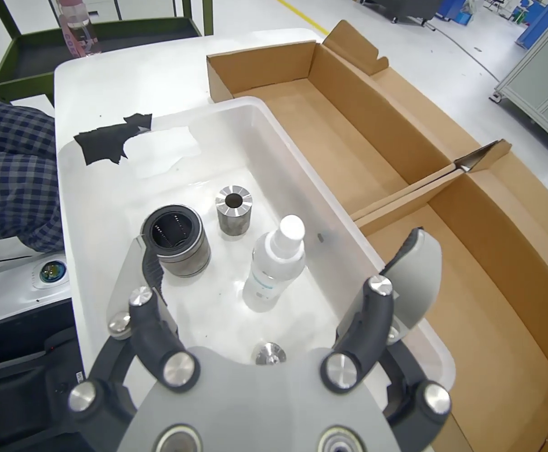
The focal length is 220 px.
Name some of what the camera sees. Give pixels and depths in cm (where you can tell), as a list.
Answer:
- bearing [178,245]
- small shiny knob [269,353]
- bottle [275,268]: 13.9 cm
- sleeve [232,209]: 21.6 cm

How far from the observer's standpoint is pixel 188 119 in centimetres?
20.0

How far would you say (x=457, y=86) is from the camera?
1.878 meters

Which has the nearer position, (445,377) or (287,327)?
(445,377)

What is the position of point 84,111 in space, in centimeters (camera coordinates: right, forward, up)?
(-30.4, 31.8, 18.3)

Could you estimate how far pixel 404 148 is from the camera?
0.314 meters

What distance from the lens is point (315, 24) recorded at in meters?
2.022

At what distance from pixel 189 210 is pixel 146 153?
0.080 m

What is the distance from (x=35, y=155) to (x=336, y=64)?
1.915 feet

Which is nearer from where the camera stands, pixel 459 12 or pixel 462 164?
pixel 462 164

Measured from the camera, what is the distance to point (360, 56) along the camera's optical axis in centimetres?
43.7

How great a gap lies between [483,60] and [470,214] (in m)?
3.752

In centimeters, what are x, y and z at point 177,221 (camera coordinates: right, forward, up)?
(-9.0, 19.7, 0.4)

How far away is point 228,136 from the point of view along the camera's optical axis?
0.237 m

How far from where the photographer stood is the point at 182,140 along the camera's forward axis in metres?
0.215

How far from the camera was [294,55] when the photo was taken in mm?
371

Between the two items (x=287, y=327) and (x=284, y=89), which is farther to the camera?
(x=284, y=89)

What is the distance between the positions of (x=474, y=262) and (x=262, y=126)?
1.080ft
